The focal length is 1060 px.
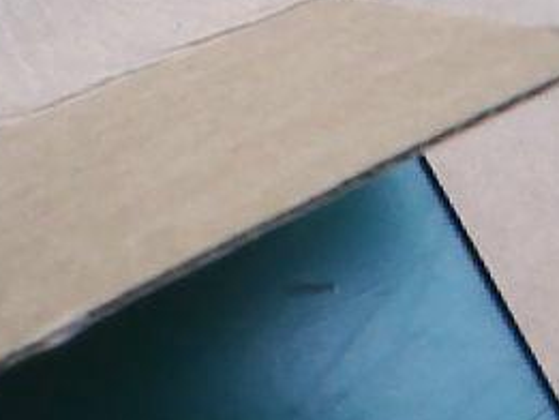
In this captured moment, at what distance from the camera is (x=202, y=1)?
0.191 meters

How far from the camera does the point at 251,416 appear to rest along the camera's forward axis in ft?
0.585

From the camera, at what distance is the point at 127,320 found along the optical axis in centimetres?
18.0

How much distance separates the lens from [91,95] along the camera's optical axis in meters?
0.187

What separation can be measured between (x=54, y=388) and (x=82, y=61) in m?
0.058

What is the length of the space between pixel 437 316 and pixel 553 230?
2.5 cm

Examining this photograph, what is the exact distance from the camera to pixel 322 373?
0.180 m

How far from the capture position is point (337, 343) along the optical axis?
0.594ft

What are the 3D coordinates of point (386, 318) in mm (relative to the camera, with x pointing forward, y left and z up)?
(182, -19, -19)

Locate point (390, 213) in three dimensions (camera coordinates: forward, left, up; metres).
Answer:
(0.186, -0.019, -0.001)

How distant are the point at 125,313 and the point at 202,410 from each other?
21 millimetres

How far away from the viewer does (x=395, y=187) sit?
0.611 ft

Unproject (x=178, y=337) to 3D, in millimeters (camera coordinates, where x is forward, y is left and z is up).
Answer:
(180, 17, -22)

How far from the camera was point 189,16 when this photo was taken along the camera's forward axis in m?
0.191

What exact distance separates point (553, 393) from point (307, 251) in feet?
0.160

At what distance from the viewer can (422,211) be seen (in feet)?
0.610
